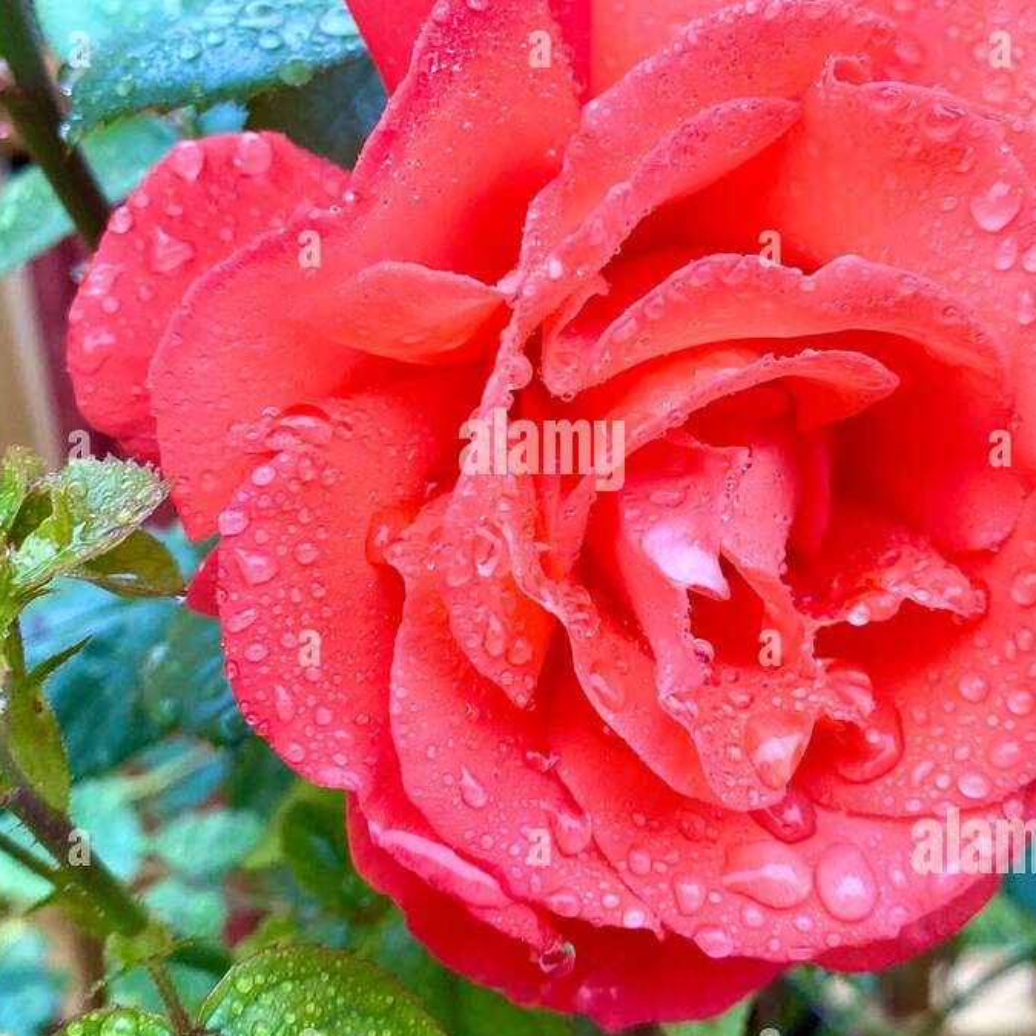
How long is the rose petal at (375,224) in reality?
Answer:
Roughly 1.9 in
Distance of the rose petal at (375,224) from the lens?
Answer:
Roughly 5.4 in
